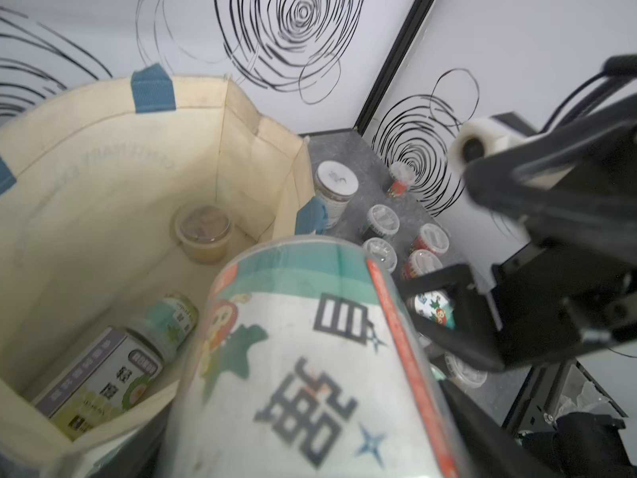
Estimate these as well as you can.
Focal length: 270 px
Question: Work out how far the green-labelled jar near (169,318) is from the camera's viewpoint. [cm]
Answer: 30.8

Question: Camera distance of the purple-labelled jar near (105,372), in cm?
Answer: 25.0

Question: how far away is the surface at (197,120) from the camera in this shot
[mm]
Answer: 314

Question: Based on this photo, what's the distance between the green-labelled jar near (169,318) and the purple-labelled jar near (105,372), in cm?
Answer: 7.1

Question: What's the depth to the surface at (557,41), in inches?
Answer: 19.4

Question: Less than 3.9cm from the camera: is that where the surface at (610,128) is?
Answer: No.

